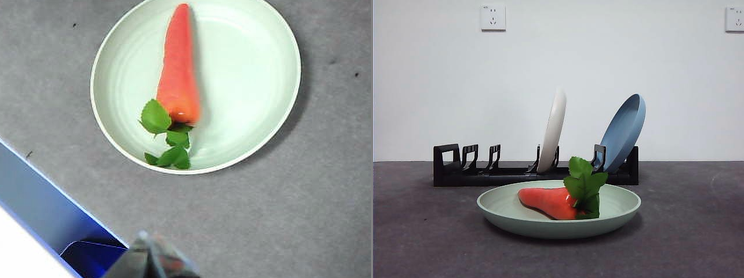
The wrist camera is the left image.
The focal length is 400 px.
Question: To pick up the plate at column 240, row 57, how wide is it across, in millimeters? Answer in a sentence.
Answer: The real-world width of the plate at column 240, row 57 is close to 198 millimeters.

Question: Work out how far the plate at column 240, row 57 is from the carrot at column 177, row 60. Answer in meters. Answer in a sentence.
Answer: Measured in 3D, the distance from the plate at column 240, row 57 to the carrot at column 177, row 60 is 0.067 meters.

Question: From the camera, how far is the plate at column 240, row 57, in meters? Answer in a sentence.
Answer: The estimated depth of the plate at column 240, row 57 from the camera is 0.394 meters.

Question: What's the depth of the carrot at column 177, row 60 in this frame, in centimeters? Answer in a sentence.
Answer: Measured from the camera, the carrot at column 177, row 60 is 37.3 centimeters away.

